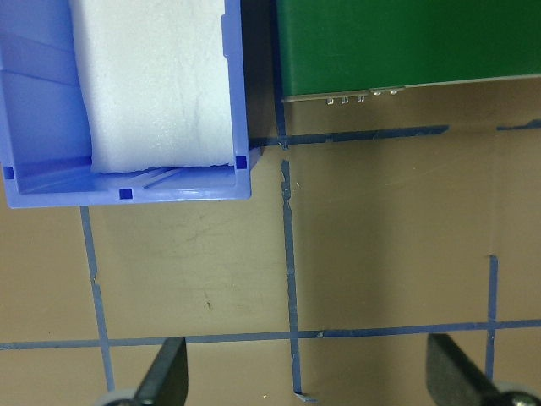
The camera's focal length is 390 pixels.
Input: Based on this wrist cam shot, is the blue bin at x=46, y=147 left of where the TCP is now?
Output: Yes.
Input: Quick check: fingertips to the blue bin at x=46, y=147, along the approach axis, how far in inches?
Output: 8.0 in.
Input: What up/down adjustment of the end effector, in its own frame, centers it on the blue bin at x=46, y=147 in inches?
Output: Up by 3.4 in.
